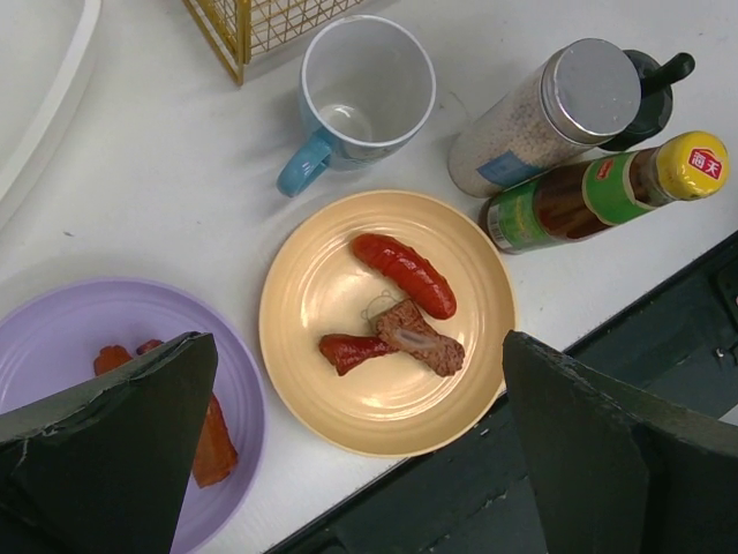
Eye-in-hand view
Going by the picture, should the purple plate at pixel (30, 360) be shifted right or left to make it less off-centre? Right
To centre the purple plate at pixel (30, 360) in the frame, would a right or left pan of the camera help? Left
